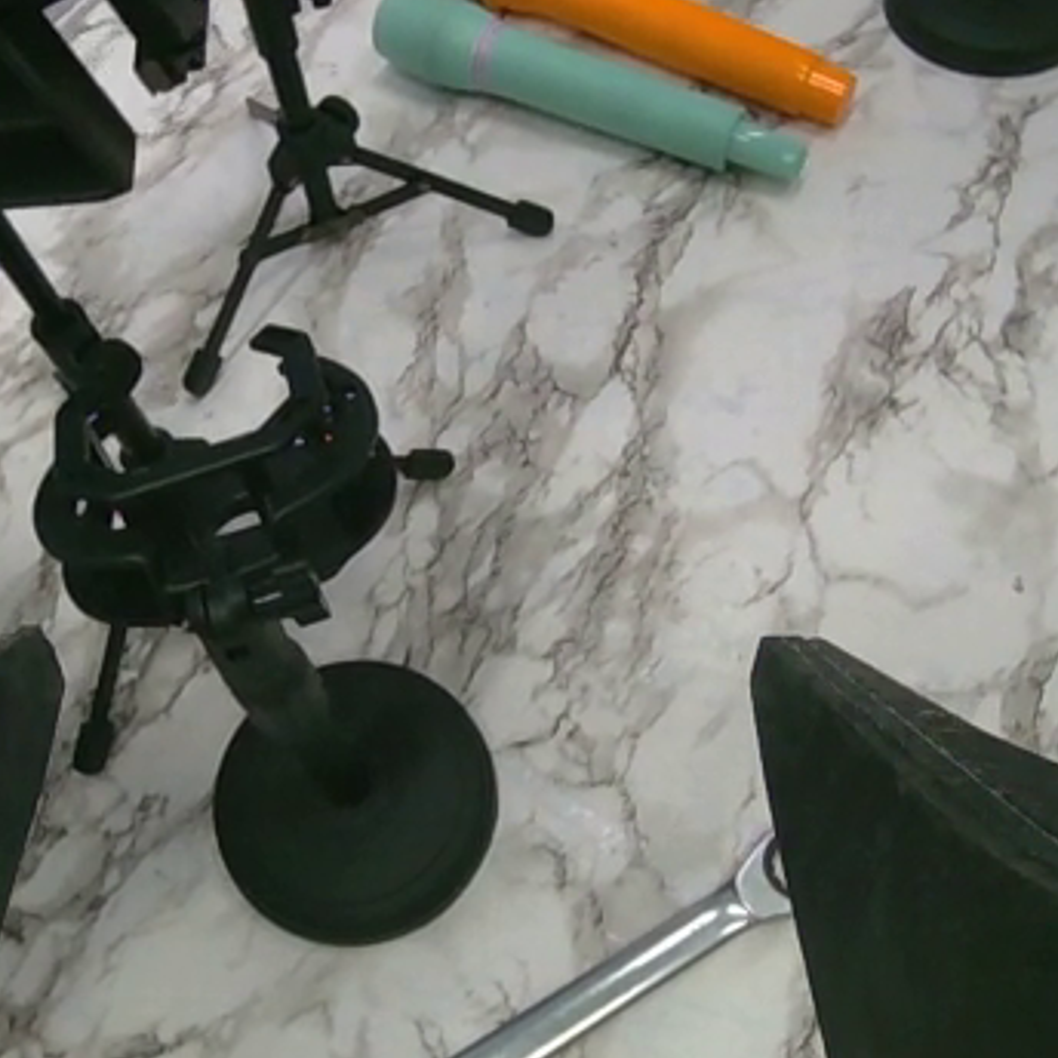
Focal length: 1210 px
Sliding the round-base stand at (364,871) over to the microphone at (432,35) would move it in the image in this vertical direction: up.
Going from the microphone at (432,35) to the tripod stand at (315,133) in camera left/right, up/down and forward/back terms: 0.051 meters to the left, 0.076 meters down and 0.075 meters back.
